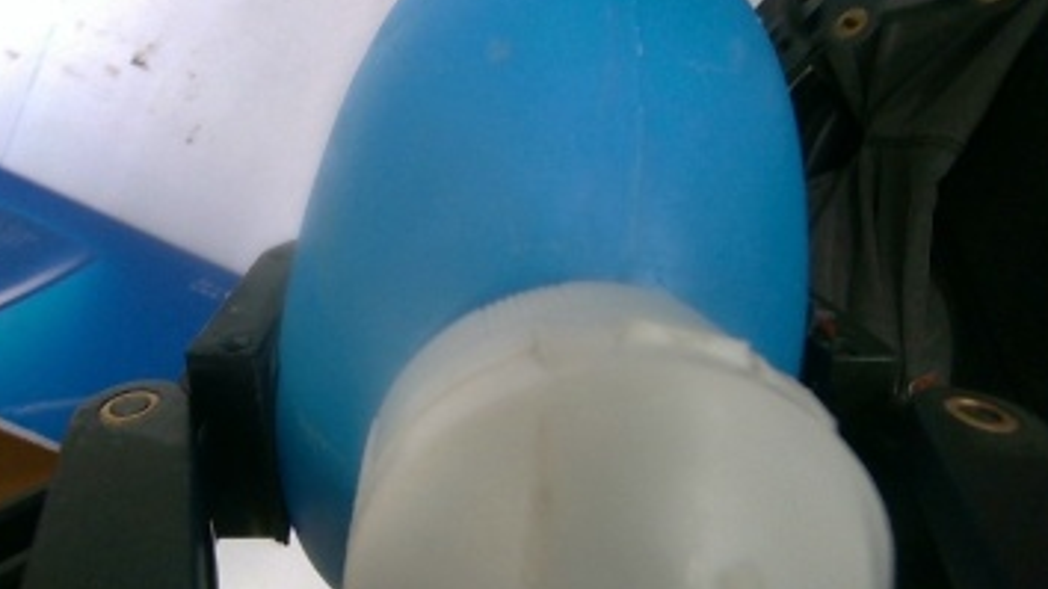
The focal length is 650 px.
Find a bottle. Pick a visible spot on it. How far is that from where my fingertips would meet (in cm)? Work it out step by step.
Where the fingertips would meet: at (496, 283), depth ≈ 11.4 cm
Bottle: at (561, 158), depth ≈ 7.8 cm
Forward = object depth − fingertip depth = 7.8 − 11.4 = -3.6 cm
Right of the fingertips ≈ 0.5 cm
Down from the fingertips ≈ -1.7 cm
Total distance = √(forward² + right² + down²) = √((-3.6)² + 0.5² + (-1.7)²) = 4.0 cm
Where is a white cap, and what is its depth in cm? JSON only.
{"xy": [599, 457], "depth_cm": 5.5}
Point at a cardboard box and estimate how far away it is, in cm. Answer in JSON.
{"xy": [4, 306], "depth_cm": 22.3}
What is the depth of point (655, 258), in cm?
7.7
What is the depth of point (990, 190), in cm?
36.7
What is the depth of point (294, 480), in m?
0.089
